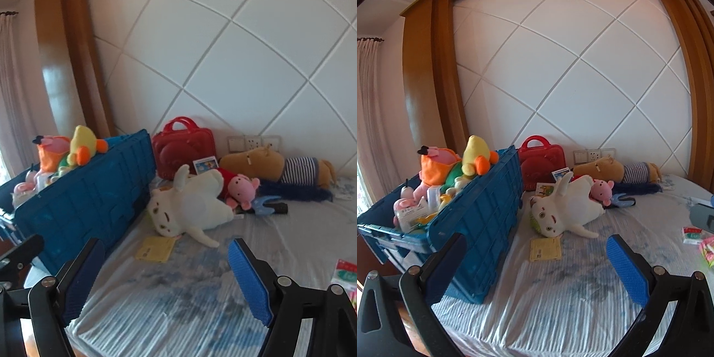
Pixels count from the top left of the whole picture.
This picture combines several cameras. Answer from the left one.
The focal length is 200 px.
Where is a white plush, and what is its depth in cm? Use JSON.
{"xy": [190, 208], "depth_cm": 56.0}
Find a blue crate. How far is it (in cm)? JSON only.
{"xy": [93, 198], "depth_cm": 49.2}
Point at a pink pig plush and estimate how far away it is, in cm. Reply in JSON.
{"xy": [240, 190], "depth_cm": 61.9}
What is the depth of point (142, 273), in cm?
51.9
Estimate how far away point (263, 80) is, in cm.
70.8
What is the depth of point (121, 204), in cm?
59.9
